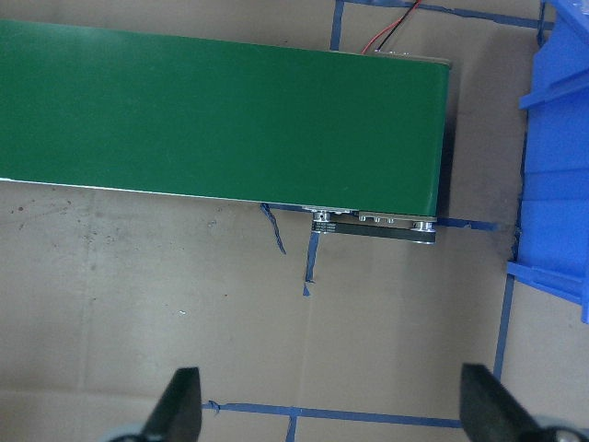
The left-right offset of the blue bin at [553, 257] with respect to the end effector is 0.25 m right.
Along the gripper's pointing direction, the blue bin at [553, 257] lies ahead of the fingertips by 0.27 m.
